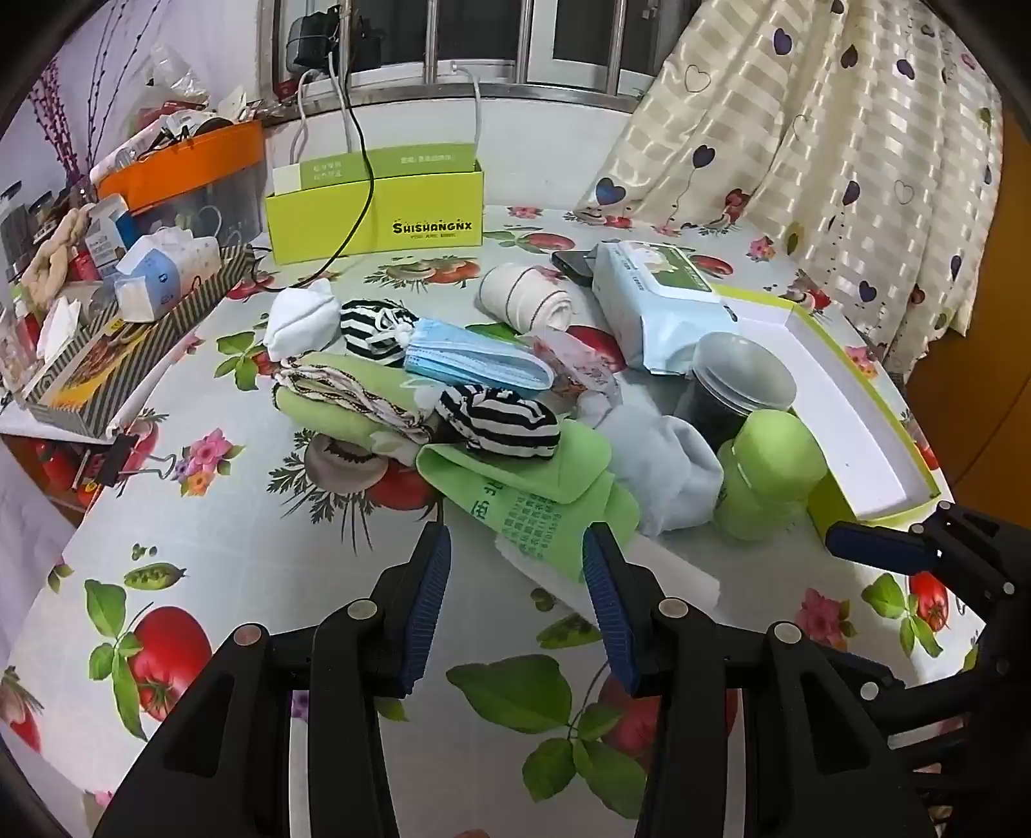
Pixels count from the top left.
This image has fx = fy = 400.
Looking through the camera, the green cloth is about 16.6 cm away.
The true length of the cream roll, not its pixel size, is 7.8 cm.
The lime box and the white sock differ in depth, and the closer of them is the white sock.
The depth of the cream roll is 28.0 cm.
